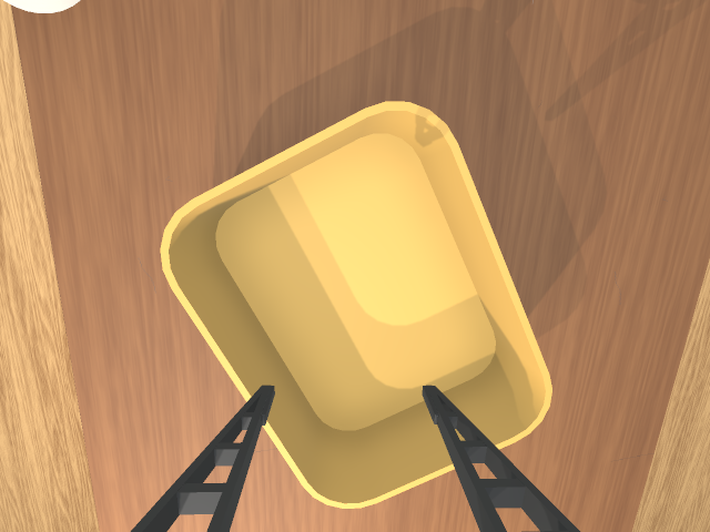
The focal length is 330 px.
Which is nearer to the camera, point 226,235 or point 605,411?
point 226,235

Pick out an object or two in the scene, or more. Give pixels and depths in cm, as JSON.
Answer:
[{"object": "bin", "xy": [361, 302], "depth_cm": 27.7}]

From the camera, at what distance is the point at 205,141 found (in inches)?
9.72

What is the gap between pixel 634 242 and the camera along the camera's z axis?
0.913 feet

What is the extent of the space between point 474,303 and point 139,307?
0.923 ft

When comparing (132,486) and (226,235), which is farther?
(132,486)

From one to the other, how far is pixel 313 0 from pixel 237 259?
0.639ft

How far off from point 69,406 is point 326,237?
1.306 meters

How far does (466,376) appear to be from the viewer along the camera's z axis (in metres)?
0.297

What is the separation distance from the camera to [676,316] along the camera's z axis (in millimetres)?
296

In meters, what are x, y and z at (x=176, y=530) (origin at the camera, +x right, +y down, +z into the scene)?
(-0.176, 0.262, 0.326)

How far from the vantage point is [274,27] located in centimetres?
23.2

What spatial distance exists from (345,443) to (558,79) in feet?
1.116

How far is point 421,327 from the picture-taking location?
0.285 m

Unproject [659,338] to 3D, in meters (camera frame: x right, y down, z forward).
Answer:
(0.277, 0.066, 0.300)

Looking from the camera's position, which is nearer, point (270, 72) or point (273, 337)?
point (270, 72)

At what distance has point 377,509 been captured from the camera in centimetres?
33.0

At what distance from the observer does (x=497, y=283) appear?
0.216m
